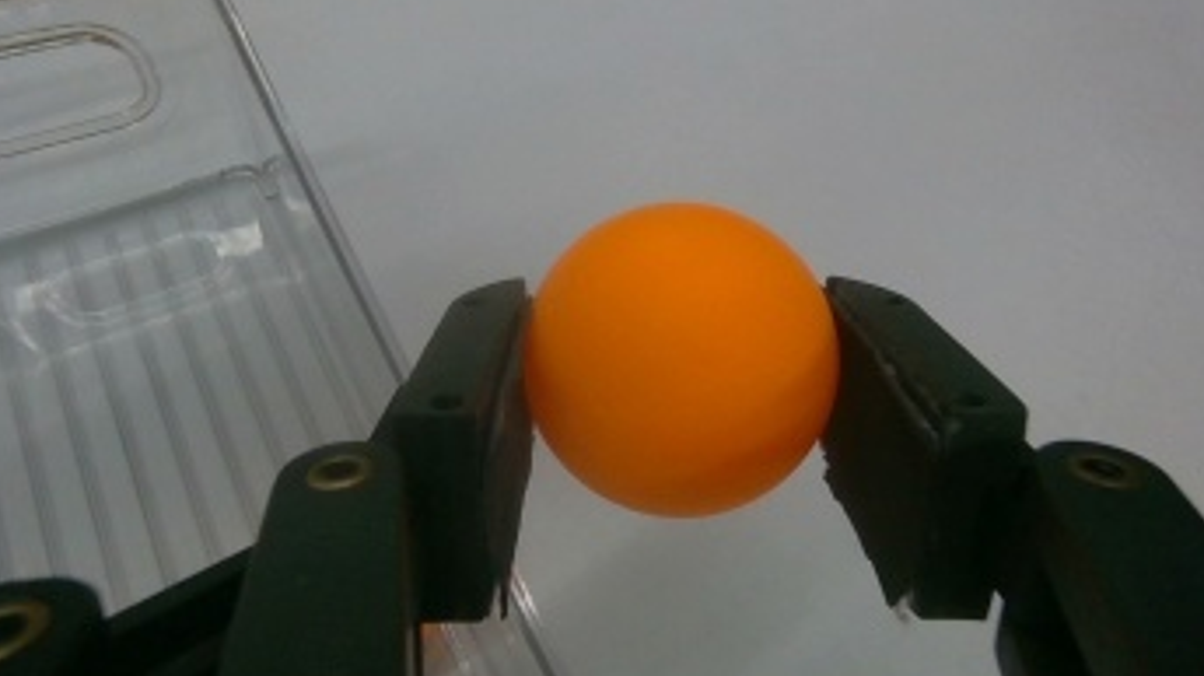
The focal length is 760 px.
How wide is the orange ball at column 680, row 345, so I know how far to open the claw in m?
Answer: Around 0.034 m across.
If I'm looking through this camera, how far away is the orange ball at column 680, row 345 in m?
Answer: Approximately 0.070 m.
